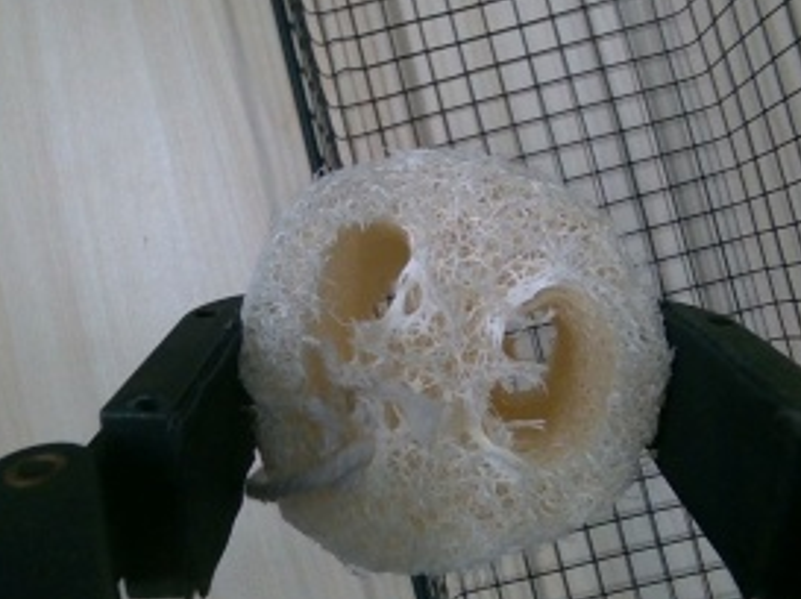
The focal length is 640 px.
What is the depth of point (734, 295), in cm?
24.0
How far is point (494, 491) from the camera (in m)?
0.073
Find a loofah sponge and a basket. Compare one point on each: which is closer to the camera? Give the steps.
Loofah sponge: pixel (453, 444), depth ≈ 7.4 cm
Basket: pixel (635, 63), depth ≈ 24.7 cm
Depths: 7.4 < 24.7
Closer: loofah sponge
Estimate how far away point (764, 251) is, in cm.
24.0
